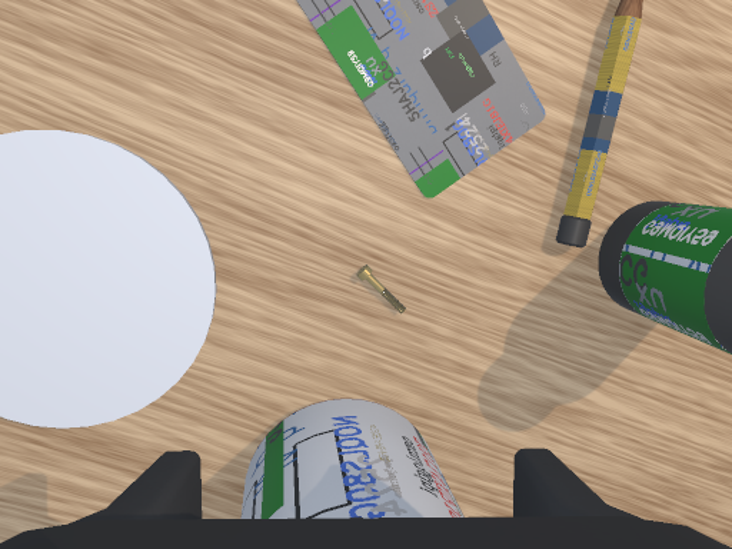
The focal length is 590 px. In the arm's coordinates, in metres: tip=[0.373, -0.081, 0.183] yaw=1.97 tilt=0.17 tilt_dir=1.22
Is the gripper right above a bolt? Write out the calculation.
Bolt: at (379, 288)
Where the gripper would land: (323, 342)
Gap right in the image ≈ 0.020 m
Gap up in the image ≈ 0.022 m
Image right, in the arm's axes = (cos(yaw), sin(yaw)) = (cos(1.97), sin(1.97)) = (-0.389, 0.921)
Image up, in the arm's axes = (-sin(yaw), cos(yaw)) = (-0.921, -0.389)
Move = gap right · image right + gap up · image up = 0.020 · (-0.389, 0.921) + 0.022 · (-0.921, -0.389) = (-0.028, 0.010) m
Goal = tip + move = (0.373, -0.081) + (-0.028, 0.010) = (0.345, -0.071) m
Distance to move = √((-0.028)² + 0.010²) = 0.030 m
Lined up (within 0.02 m)? 0.030 ≥ 0.02, so no
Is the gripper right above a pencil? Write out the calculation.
Pencil: at (601, 123)
Where the gripper would land: (323, 342)
Gap right in the image ≈ 0.099 m
Gap up in the image ≈ 0.080 m
Image right, in the arm's axes = (cos(yaw), sin(yaw)) = (cos(1.97), sin(1.97)) = (-0.389, 0.921)
Image up, in the arm's axes = (-sin(yaw), cos(yaw)) = (-0.921, -0.389)
Move = gap right · image right + gap up · image up = 0.099 · (-0.389, 0.921) + 0.080 · (-0.921, -0.389) = (-0.112, 0.060) m
Goal = tip + move = (0.373, -0.081) + (-0.112, 0.060) = (0.261, -0.021) m
Distance to move = √((-0.112)² + 0.060²) = 0.127 m
Lined up (within 0.02 m)? 0.127 ≥ 0.02, so no
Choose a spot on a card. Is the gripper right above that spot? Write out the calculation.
Card: at (431, 80)
Where the gripper would land: (323, 342)
Gap right in the image ≈ 0.039 m
Gap up in the image ≈ 0.094 m
Image right, in the arm's axes = (cos(yaw), sin(yaw)) = (cos(1.97), sin(1.97)) = (-0.389, 0.921)
Image up, in the arm's axes = (-sin(yaw), cos(yaw)) = (-0.921, -0.389)
Move = gap right · image right + gap up · image up = 0.039 · (-0.389, 0.921) + 0.094 · (-0.921, -0.389) = (-0.102, -0.001) m
Goal = tip + move = (0.373, -0.081) + (-0.102, -0.001) = (0.271, -0.082) m
Distance to move = √((-0.102)² + (-0.001)²) = 0.102 m
Lined up (within 0.02 m)? 0.102 ≥ 0.02, so no
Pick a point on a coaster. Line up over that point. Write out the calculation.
Coaster: at (95, 280)
Where the gripper would land: (323, 342)
Gap right in the image ≈ -0.078 m
Gap up in the image ≈ 0.026 m
Image right, in the arm's axes = (cos(yaw), sin(yaw)) = (cos(1.97), sin(1.97)) = (-0.389, 0.921)
Image up, in the arm's axes = (-sin(yaw), cos(yaw)) = (-0.921, -0.389)
Move = gap right · image right + gap up · image up = -0.078 · (-0.389, 0.921) + 0.026 · (-0.921, -0.389) = (0.006, -0.082) m
Goal = tip + move = (0.373, -0.081) + (0.006, -0.082) = (0.379, -0.163) m
Distance to move = √(0.006² + (-0.082)²) = 0.082 m
Already lined up (within 0.02 m)? 0.082 ≥ 0.02, so no
